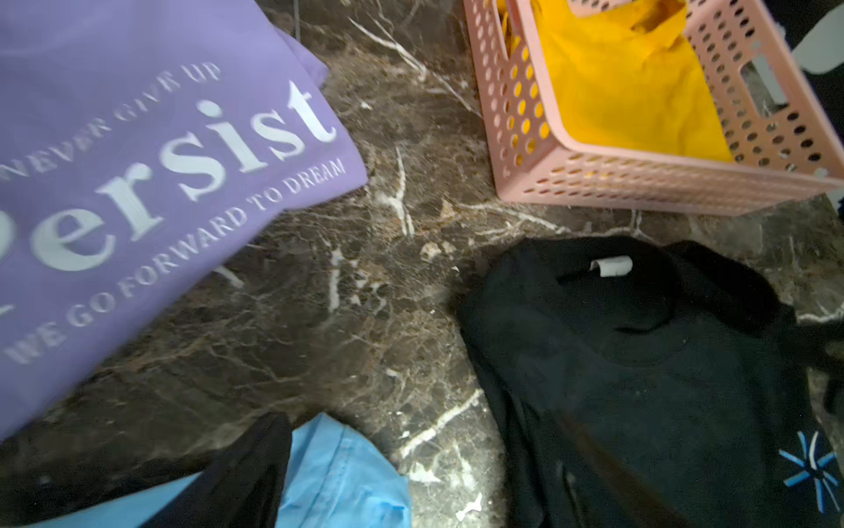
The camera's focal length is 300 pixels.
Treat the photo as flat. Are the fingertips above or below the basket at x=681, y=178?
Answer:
The fingertips appear below the basket at x=681, y=178 in the photo.
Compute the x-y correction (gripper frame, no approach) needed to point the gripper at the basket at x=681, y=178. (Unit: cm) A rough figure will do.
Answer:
Aligning the claw with the basket at x=681, y=178 in the tool frame takes 21 cm right and 3 cm up.
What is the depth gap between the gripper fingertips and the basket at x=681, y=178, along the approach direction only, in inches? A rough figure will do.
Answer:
Roughly 7 in.
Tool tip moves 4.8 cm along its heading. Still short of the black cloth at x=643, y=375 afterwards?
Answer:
Yes
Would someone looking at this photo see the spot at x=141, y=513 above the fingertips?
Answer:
No.
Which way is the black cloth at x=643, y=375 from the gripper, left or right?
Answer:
Right for the black cloth at x=643, y=375.
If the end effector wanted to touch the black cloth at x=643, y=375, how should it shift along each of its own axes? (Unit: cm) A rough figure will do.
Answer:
Go 18 cm right, 9 cm down and 10 cm forward.
